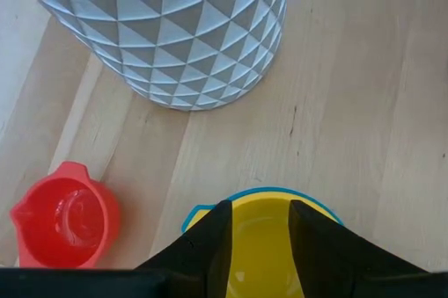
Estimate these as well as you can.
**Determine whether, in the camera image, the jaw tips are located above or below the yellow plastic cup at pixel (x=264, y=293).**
Above.

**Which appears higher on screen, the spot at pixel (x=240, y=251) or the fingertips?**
The fingertips.

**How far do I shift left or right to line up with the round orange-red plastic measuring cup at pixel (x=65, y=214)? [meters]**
0.127m to the left.

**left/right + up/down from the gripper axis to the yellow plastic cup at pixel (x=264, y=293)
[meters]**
0.008m to the right, 0.076m down.

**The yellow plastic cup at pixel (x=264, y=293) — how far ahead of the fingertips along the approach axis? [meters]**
~0.035m.

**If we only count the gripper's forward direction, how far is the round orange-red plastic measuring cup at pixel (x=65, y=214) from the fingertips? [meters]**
~0.075m.

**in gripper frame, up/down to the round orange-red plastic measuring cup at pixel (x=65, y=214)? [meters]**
0.047m down.

